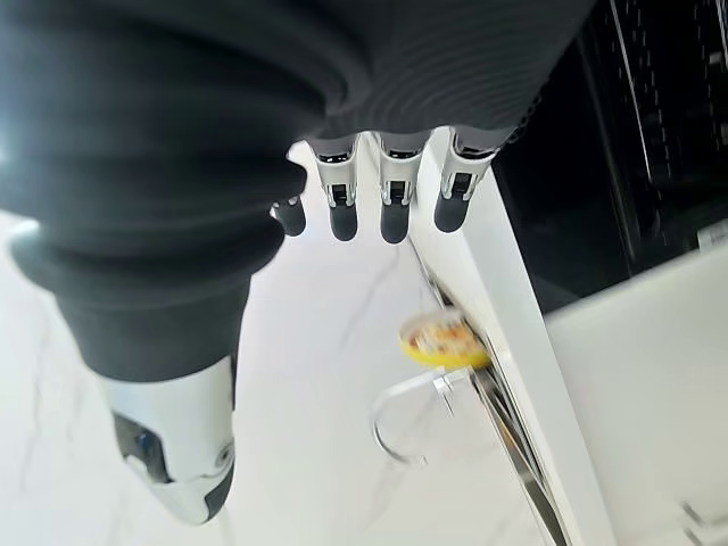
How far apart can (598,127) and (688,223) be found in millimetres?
141

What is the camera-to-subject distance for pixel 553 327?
0.38 m

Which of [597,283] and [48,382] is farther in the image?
[48,382]

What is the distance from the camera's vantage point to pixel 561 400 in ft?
1.24

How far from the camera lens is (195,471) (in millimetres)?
80

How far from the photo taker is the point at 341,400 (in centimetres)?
102.2

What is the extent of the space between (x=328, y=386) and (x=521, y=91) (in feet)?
3.22

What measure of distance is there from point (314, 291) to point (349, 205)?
0.73 meters

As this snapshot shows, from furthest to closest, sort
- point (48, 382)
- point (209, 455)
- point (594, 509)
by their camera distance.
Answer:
point (48, 382) → point (594, 509) → point (209, 455)

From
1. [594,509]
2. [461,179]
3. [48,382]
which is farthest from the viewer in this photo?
[48,382]

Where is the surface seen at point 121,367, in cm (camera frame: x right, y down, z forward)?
(-3.9, 1.3, 6.3)

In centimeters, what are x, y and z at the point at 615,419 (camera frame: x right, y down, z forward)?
(31.9, 15.0, 42.4)

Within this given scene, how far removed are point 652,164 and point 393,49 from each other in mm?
421

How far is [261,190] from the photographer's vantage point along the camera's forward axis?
0.06 m

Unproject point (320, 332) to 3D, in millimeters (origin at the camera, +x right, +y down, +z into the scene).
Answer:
(-71, 108, 943)

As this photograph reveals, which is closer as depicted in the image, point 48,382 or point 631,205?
point 631,205

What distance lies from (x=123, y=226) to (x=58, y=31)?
0.02 m

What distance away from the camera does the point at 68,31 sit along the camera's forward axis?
39 mm

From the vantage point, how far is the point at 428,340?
0.63 m

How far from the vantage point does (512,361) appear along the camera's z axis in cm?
36.1

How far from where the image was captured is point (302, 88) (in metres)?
0.06

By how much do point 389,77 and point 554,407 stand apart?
0.41 m

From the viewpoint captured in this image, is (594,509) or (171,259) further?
(594,509)
